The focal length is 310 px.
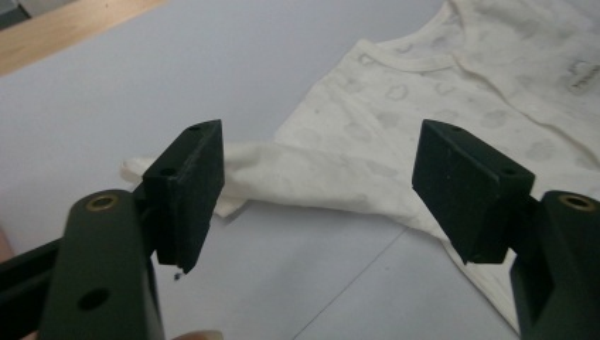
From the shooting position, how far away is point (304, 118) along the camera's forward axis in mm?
229

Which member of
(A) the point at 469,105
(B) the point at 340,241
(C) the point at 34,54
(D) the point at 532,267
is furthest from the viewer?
(C) the point at 34,54

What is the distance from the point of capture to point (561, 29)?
0.28 metres

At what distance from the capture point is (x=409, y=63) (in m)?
0.26

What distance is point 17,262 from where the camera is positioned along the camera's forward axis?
65 millimetres

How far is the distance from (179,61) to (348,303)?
0.748 feet

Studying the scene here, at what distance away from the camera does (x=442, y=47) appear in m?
0.27

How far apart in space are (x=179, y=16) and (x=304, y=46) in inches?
4.94

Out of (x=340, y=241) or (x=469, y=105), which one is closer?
(x=340, y=241)

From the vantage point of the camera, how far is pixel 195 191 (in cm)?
8.4

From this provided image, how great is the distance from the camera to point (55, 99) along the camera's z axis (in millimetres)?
238

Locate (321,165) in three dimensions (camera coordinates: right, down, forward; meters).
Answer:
(0.016, -0.003, 0.208)

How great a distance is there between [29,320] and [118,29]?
0.947 feet

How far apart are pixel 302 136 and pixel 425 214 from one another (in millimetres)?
97

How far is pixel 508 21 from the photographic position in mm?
283

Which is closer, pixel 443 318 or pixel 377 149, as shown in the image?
pixel 443 318

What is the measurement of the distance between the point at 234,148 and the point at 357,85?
0.11 meters

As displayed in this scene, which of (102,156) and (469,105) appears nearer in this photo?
(102,156)

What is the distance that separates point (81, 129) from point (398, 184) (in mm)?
231

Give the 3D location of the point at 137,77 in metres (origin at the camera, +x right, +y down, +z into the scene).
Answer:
(-0.131, -0.075, 0.249)

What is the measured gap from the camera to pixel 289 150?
0.691 feet

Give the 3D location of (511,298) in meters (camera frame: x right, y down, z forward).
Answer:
(0.119, 0.072, 0.169)

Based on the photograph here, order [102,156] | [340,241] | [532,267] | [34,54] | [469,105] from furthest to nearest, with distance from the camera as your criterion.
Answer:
1. [34,54]
2. [469,105]
3. [102,156]
4. [340,241]
5. [532,267]
